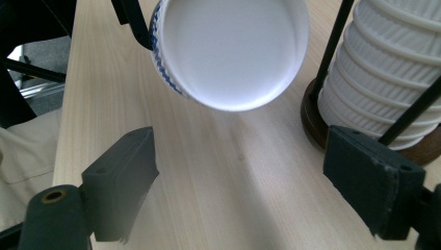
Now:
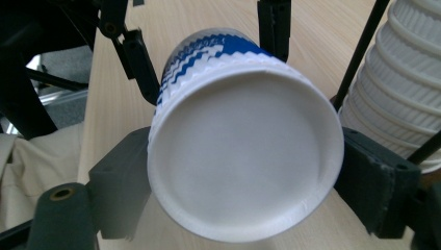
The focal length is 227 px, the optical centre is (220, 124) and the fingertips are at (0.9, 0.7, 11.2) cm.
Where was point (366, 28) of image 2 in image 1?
[340, 12]
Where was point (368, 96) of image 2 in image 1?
[347, 72]
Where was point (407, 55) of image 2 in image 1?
[382, 27]
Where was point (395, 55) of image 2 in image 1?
[371, 27]
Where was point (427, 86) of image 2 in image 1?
[401, 58]
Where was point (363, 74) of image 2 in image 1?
[342, 50]
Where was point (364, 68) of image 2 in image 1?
[343, 44]
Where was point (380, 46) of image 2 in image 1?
[357, 20]
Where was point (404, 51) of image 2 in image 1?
[379, 23]
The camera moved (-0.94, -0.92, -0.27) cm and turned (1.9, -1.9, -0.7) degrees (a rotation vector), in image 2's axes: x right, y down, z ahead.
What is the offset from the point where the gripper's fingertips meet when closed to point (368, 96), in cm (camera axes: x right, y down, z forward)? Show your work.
Match in image 1: (347, 72)
Lens distortion: small
Corrected for the turn = (347, 72) rotated by (-1.9, 1.9, 0.7) degrees = (357, 81)
Shift in y = 81 - 96 = -15 px
Pixels from centre = 81 - 124 = -43 px
Depth = (focal length * move down - pixels from centre * move ahead) / shift = (227 * (-0.92) - (-43) * (-0.27)) / (-15) = (-208.84 - 11.61) / (-15) = -220.45 / (-15) = 14.7 cm
Right of the camera = (x - centre x) * depth / focal length = (368 - 220) * 14.7 / 227 = 9.6 cm
Down from the camera = (y - centre y) * depth / focal length = (96 - 124) * 14.7 / 227 = -1.8 cm
Offset = (right, down, depth) - fingertips = (9.6, -1.8, 14.7) - (0.9, 0.7, 11.2) = (8.7, -2.5, 3.5) cm
Between the fingers? no
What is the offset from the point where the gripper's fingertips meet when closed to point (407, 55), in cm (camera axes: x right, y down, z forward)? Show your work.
Match in image 1: (382, 27)
Lens distortion: small
Corrected for the turn = (382, 27) rotated by (-1.9, 1.9, 0.7) degrees = (392, 36)
Shift in y = 36 - 55 = -19 px
Pixels from centre = 36 - 124 = -88 px
Depth = (focal length * move down - pixels from centre * move ahead) / shift = (227 * (-0.92) - (-88) * (-0.27)) / (-19) = (-208.84 - 23.76) / (-19) = -232.6 / (-19) = 12.2 cm
Right of the camera ~ 10.2 cm
Down from the camera ~ -3.8 cm
Offset = (right, down, depth) - fingertips = (10.2, -3.8, 12.2) - (0.9, 0.7, 11.2) = (9.3, -4.5, 1.0) cm
Between the fingers? no
